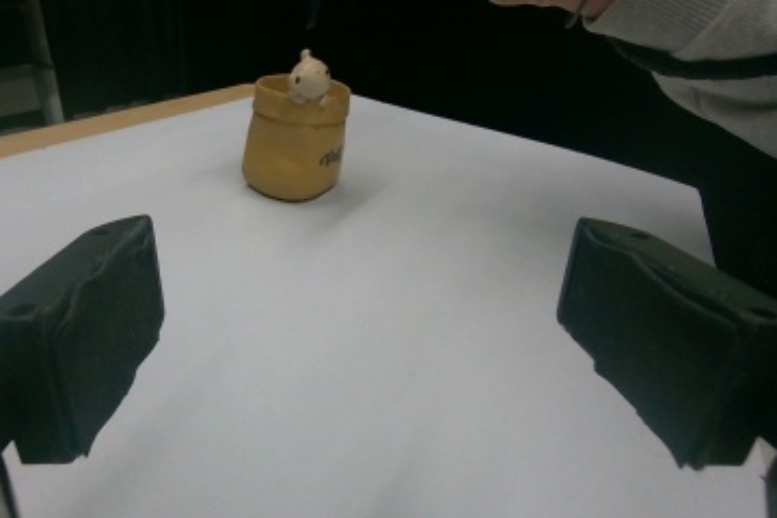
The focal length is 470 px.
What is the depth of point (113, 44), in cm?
233.7
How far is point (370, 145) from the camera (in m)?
0.495
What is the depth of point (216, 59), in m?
1.410
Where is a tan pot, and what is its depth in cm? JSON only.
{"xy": [294, 141], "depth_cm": 33.8}
